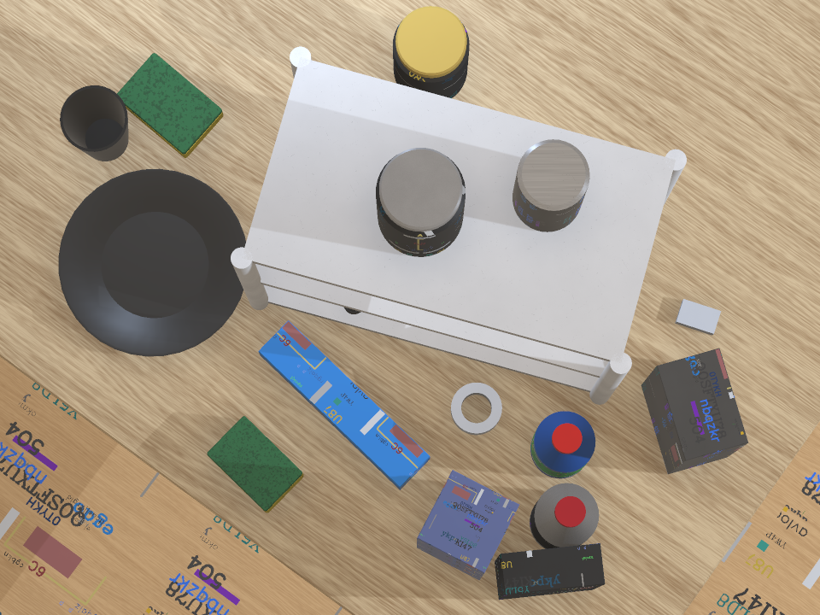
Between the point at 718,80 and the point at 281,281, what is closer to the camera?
the point at 281,281

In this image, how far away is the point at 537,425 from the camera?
2.690 meters

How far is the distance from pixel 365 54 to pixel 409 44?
14.2 cm

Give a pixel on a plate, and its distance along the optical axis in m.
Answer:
(151, 262), 2.711 m

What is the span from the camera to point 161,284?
106.62 inches

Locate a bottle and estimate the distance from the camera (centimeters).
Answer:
[562, 444], 256.0 centimeters

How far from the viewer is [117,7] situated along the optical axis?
275.5 cm

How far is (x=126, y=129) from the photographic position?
2.647 m

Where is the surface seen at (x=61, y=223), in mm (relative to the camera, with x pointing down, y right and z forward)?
(-90, -371, 2722)

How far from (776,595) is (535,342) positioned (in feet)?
2.802

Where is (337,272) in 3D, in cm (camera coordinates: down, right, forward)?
(-3.3, -6.9, 242.9)

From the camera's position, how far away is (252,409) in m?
2.693

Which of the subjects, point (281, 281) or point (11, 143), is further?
point (11, 143)

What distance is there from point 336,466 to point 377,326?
153 millimetres

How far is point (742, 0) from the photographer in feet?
9.038

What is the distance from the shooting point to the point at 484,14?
275.3 centimetres

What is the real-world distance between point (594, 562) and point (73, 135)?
0.706 metres

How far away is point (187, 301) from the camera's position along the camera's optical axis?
106.51 inches
